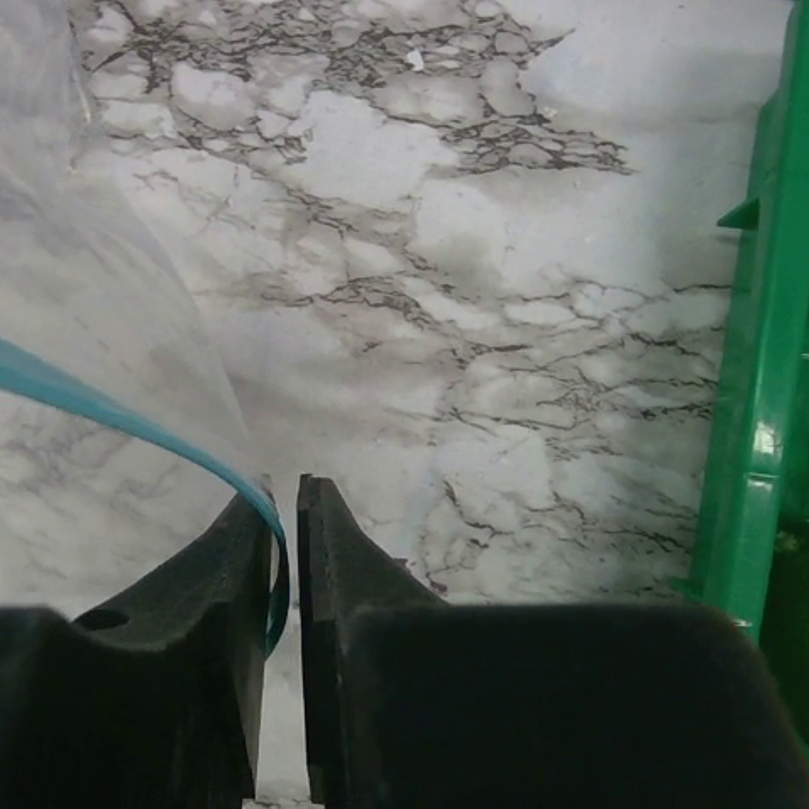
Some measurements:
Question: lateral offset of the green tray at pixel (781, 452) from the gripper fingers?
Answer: 12.8 cm to the right.

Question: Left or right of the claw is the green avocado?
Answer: Right.

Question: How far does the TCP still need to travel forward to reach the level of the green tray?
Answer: 2.1 cm.

